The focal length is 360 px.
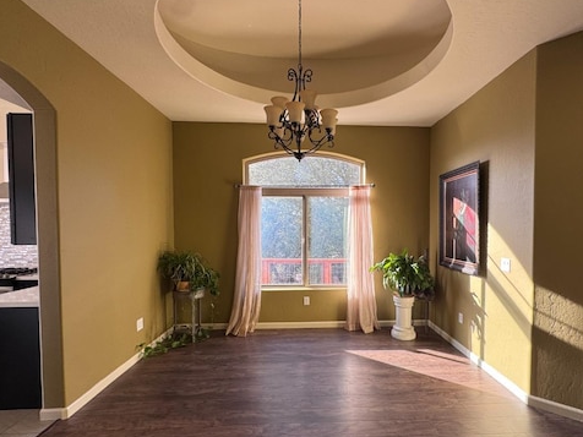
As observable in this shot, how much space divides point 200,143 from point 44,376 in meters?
3.28

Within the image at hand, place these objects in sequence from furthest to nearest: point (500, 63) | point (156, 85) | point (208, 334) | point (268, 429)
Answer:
point (208, 334) → point (156, 85) → point (500, 63) → point (268, 429)

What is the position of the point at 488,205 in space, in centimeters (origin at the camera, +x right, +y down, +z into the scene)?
(199, -13, 349)

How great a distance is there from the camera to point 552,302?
8.68 feet

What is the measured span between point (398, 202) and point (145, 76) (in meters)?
3.44

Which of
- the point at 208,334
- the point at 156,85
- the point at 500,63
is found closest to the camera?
the point at 500,63

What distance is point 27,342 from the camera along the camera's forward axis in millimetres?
2953

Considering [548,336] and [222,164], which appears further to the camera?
[222,164]

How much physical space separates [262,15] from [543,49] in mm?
2353

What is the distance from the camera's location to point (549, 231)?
2680 millimetres

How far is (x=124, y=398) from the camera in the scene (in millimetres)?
3130

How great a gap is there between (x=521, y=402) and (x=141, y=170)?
14.3 ft

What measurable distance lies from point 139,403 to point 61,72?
8.72 ft

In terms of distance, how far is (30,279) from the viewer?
170 inches

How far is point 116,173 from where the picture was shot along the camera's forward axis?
3663mm

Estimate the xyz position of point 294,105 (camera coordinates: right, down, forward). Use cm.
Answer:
(4, -84, 277)

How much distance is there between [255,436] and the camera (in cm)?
248

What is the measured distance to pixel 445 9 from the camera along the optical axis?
10.1 ft

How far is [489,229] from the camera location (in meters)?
3.44

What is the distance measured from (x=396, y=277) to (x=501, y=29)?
292 centimetres

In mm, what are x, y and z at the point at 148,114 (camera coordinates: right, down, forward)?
(-1629, -1193, 4398)

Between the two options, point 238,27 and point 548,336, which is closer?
point 548,336

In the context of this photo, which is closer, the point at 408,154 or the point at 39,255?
the point at 39,255
